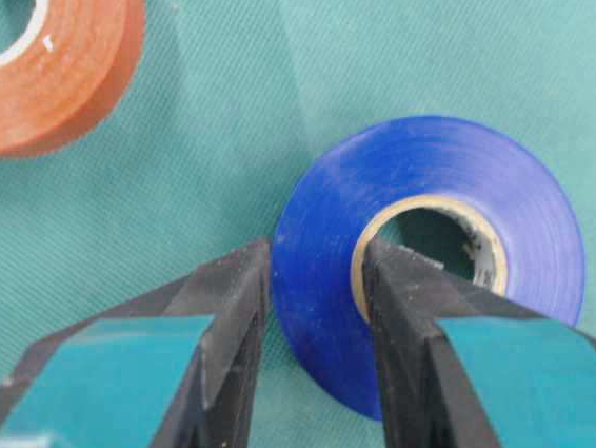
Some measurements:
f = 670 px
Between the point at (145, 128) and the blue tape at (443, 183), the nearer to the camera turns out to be the blue tape at (443, 183).
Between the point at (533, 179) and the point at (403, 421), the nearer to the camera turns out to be the point at (403, 421).
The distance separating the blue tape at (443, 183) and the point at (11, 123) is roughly 4 inches.
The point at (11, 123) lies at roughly 6 inches from the camera.
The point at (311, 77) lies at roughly 7 inches from the camera.
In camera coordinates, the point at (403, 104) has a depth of 7 inches.
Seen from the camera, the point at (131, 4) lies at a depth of 6 inches.
